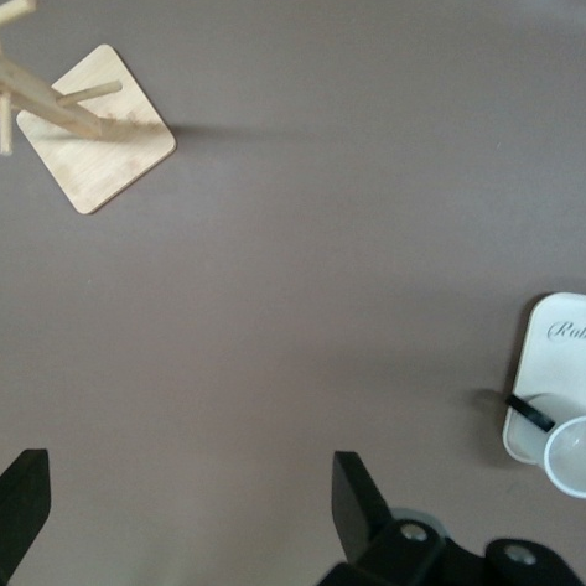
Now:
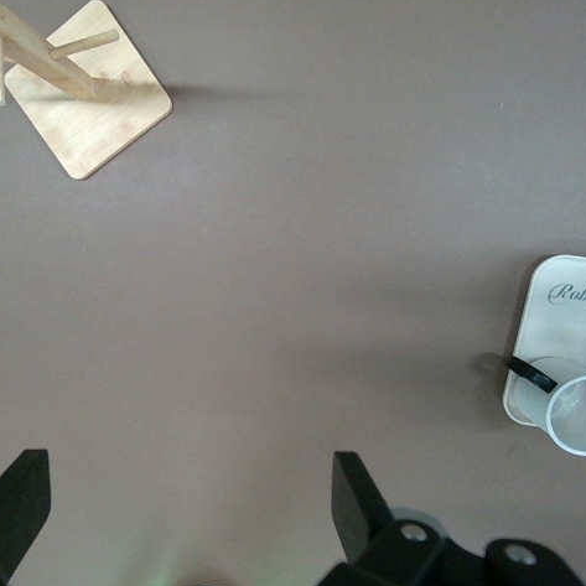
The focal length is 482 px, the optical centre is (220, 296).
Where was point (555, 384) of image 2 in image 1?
[554, 424]
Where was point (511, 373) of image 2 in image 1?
[510, 409]
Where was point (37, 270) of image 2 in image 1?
[45, 300]
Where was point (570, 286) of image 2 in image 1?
[570, 324]
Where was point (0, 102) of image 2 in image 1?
[7, 152]
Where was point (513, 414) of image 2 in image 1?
[513, 450]
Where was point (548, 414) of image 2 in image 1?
[546, 453]
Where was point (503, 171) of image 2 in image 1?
[501, 210]
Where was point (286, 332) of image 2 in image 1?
[286, 365]
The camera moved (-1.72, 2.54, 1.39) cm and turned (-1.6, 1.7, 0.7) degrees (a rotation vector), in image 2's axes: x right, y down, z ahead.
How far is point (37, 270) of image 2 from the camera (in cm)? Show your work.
Match in image 1: (45, 300)
Lens distortion: small
Without the rotation = (45, 300) rotated by (1.6, -1.7, -0.7) degrees = (29, 289)
Shift in y = 289 - 270 = 19 px
Pixels from centre = 289 - 296 = -7 px
Depth = (focal length * move down - pixels from centre * move ahead) / shift = (482 * 2.54 - (-7) * 1.39) / 19 = (1224.28 - (-9.73)) / 19 = 1234.01 / 19 = 64.9 cm
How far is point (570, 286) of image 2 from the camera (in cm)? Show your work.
Match in image 1: (570, 324)
Lens distortion: small
Without the rotation = (570, 324) rotated by (1.6, -1.7, -0.7) degrees = (548, 306)
Shift in x = 548 - 570 = -22 px
Pixels from centre = 548 - 220 = 328 px
Depth = (focal length * move right - pixels from centre * move ahead) / shift = (482 * (-1.72) - 328 * 1.39) / (-22) = (-829.04 - 455.92) / (-22) = -1284.96 / (-22) = 58.4 cm
